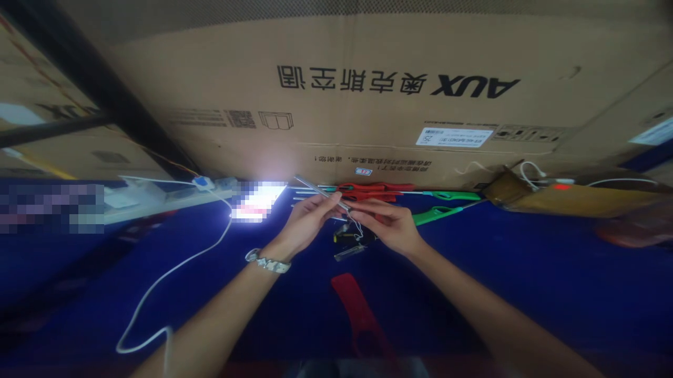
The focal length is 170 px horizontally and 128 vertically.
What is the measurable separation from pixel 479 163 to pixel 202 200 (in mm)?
661

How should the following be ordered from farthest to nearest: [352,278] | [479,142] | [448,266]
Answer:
1. [479,142]
2. [352,278]
3. [448,266]

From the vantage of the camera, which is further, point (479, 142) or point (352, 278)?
point (479, 142)

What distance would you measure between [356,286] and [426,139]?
1.266 ft

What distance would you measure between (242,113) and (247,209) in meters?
0.27

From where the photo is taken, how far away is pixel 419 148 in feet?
1.25

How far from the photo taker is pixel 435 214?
40.7 centimetres

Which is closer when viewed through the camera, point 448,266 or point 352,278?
point 448,266

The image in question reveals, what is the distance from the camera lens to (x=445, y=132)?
34.5cm

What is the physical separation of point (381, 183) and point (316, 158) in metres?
0.20

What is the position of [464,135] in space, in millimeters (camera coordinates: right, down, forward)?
(255, -148, 352)

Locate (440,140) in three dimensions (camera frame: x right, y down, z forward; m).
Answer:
(0.210, -0.138, 0.359)

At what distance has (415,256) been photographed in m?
0.24

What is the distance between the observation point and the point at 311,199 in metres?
0.27

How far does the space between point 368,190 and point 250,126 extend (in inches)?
12.71

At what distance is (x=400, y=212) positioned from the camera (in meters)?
0.24

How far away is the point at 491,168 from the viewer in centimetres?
43.8

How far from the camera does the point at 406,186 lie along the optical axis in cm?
48.2

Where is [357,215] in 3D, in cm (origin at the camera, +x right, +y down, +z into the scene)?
(2.2, 5.0, 23.6)

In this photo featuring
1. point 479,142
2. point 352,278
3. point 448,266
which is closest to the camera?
point 448,266

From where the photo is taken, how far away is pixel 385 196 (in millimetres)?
430

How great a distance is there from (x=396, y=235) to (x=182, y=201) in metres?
0.45
